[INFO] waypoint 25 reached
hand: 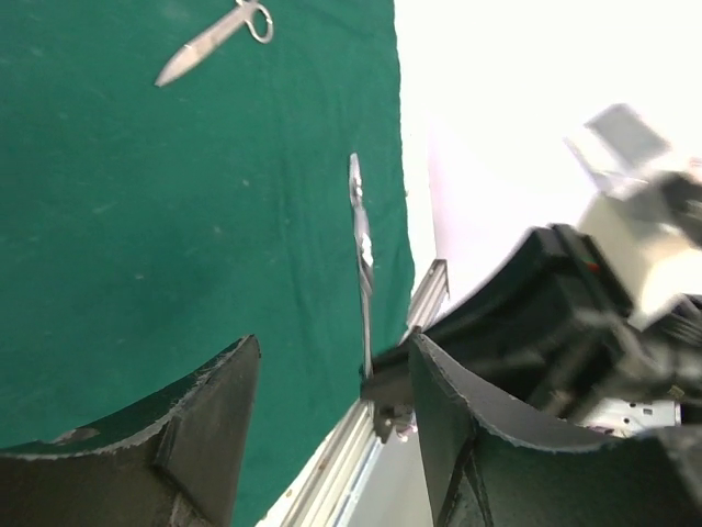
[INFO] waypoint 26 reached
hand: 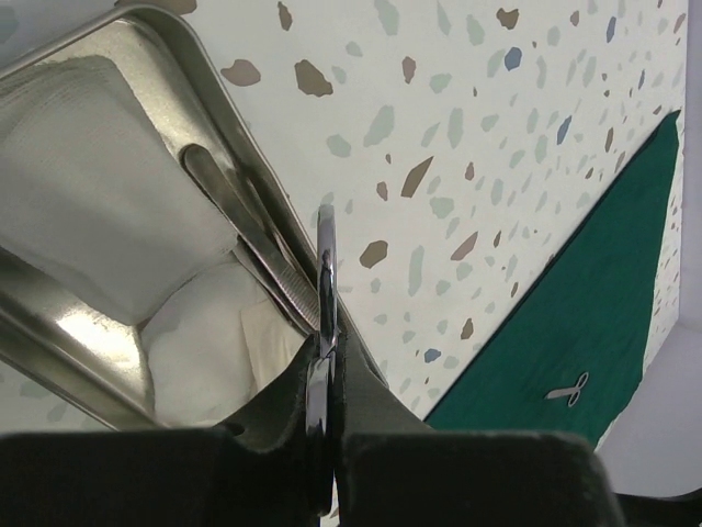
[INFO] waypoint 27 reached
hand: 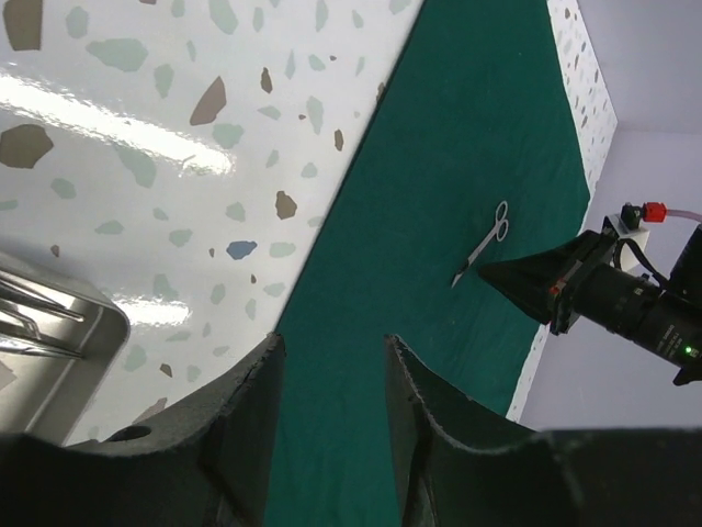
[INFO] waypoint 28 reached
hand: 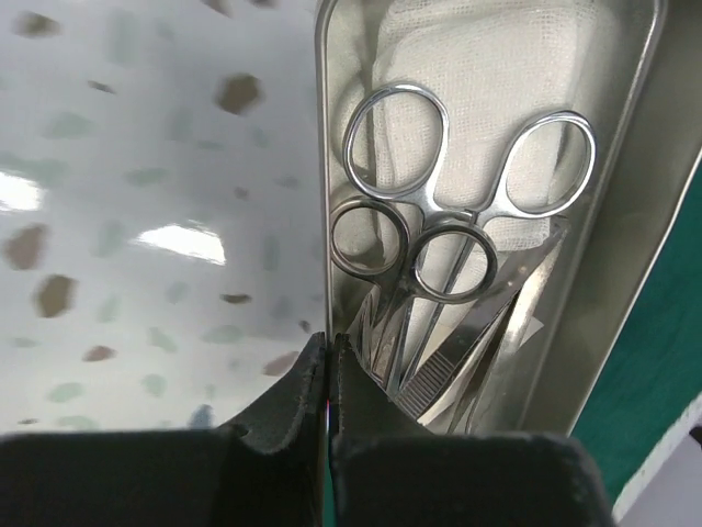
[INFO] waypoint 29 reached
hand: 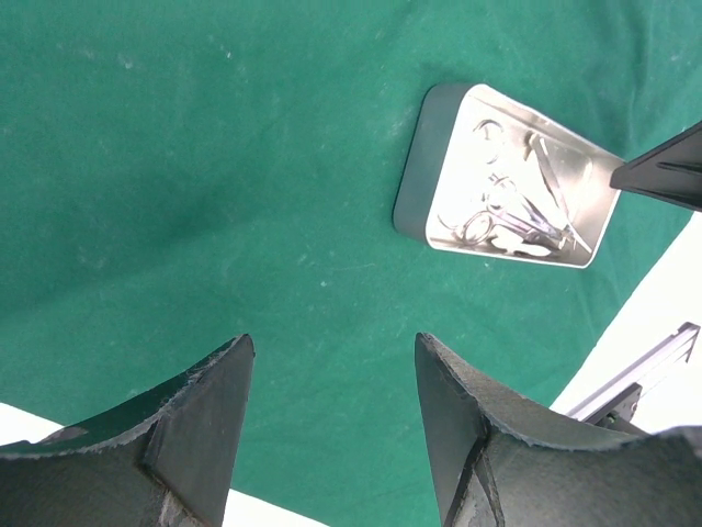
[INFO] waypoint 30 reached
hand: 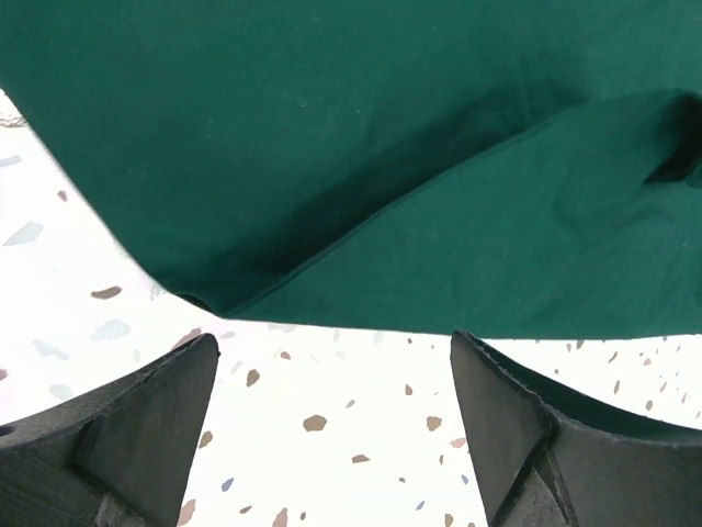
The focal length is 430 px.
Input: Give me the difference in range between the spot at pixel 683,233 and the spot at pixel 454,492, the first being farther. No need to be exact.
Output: 6 cm.
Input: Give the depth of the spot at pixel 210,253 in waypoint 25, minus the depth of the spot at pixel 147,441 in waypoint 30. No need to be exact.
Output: 20 cm.
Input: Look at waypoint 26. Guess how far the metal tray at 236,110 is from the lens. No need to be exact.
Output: 14 cm.
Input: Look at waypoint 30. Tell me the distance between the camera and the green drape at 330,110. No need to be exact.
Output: 26 cm.
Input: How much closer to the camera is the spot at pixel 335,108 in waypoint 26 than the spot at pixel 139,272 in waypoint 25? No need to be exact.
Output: 7 cm.
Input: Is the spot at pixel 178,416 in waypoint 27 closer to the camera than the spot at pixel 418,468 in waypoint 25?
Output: Yep.
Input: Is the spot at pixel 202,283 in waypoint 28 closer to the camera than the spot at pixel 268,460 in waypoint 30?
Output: Yep.
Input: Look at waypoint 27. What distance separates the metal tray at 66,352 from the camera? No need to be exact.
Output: 18 cm.
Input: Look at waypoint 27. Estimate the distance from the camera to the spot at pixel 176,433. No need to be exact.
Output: 7 cm.
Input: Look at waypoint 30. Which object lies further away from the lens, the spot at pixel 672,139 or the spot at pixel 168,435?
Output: The spot at pixel 672,139.
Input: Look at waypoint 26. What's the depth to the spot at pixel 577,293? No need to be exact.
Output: 43 cm.
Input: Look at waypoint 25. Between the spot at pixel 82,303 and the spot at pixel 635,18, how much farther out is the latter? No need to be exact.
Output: 35 cm.
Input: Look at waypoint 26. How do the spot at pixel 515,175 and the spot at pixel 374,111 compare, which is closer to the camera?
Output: The spot at pixel 374,111.
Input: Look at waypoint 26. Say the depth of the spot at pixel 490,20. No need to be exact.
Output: 21 cm.
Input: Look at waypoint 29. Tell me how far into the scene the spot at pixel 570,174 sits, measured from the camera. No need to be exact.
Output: 32 cm.
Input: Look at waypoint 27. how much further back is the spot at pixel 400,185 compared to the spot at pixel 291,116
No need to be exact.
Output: 9 cm.
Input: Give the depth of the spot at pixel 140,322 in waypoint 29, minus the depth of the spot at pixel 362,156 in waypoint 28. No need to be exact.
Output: 7 cm.
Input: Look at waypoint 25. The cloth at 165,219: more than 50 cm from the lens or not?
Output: Nope.
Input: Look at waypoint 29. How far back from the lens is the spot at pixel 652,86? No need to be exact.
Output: 36 cm.
